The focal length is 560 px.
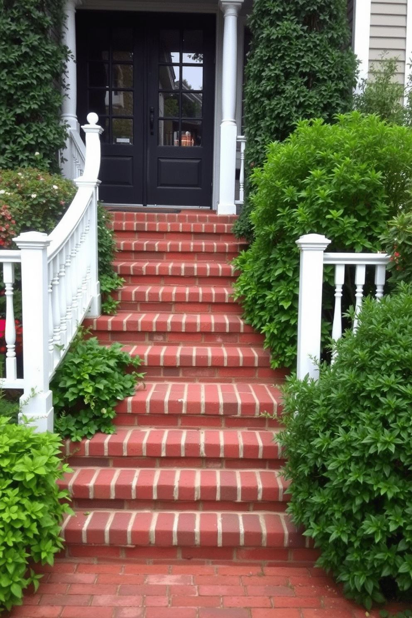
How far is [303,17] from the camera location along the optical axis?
5.18 meters

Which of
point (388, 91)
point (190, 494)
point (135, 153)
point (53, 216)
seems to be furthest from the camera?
point (135, 153)

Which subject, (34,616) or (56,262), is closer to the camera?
(34,616)

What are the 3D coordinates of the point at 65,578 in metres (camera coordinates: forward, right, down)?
(2.69, -0.67, 1.29)

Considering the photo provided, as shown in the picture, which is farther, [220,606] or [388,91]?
[388,91]

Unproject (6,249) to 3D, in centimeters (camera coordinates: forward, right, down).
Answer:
(399, -142, -42)

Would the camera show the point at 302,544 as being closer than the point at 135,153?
Yes

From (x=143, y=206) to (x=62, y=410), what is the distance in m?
4.03

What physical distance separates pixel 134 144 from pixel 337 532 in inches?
220

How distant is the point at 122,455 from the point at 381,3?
5330mm

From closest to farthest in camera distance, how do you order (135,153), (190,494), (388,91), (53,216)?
1. (190,494)
2. (53,216)
3. (388,91)
4. (135,153)

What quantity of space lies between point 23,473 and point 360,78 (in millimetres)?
5108

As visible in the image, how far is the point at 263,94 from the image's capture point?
17.1 feet

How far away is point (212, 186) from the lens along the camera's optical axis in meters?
6.95

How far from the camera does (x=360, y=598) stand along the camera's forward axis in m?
2.50

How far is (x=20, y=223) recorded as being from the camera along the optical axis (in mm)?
4211

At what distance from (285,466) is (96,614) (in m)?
1.11

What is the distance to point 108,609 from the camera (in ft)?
8.11

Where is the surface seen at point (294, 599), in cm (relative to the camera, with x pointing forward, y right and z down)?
(256, 40, 132)

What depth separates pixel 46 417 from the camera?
3014 mm

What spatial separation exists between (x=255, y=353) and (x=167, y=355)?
619 mm

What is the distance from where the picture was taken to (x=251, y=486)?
3.00 metres

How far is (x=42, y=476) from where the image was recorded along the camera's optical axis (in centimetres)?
252
